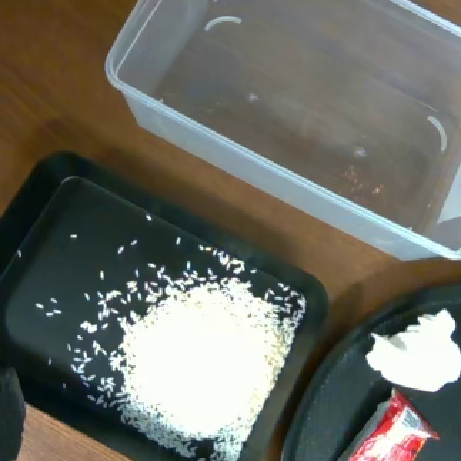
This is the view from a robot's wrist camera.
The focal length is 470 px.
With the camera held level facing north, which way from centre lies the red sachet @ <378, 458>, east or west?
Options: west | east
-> east
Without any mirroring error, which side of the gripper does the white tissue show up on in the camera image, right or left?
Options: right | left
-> right
